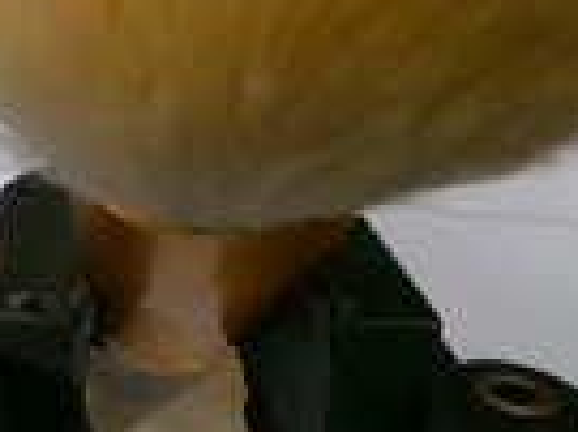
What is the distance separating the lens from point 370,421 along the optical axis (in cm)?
7.9

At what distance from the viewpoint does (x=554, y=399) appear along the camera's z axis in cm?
7.6

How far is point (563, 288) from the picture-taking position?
27.1cm

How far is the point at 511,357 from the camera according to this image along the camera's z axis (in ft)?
0.861

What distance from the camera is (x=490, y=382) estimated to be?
0.256 feet

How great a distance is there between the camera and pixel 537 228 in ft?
0.914

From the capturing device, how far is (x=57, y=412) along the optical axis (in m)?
0.075
